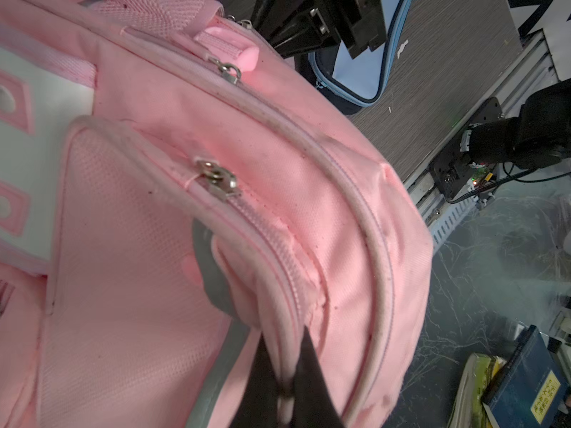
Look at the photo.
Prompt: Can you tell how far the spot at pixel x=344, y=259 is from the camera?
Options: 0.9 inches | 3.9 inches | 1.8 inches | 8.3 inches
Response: 3.9 inches

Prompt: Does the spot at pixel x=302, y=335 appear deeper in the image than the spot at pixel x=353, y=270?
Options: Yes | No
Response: No

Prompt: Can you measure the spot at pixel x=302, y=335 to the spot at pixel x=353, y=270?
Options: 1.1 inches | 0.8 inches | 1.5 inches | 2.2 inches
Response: 1.5 inches

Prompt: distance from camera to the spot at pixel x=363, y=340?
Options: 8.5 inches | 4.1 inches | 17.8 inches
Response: 4.1 inches

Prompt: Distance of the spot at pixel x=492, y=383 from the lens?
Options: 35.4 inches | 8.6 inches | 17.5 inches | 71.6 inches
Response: 17.5 inches

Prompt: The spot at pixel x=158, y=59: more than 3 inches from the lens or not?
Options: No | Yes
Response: Yes

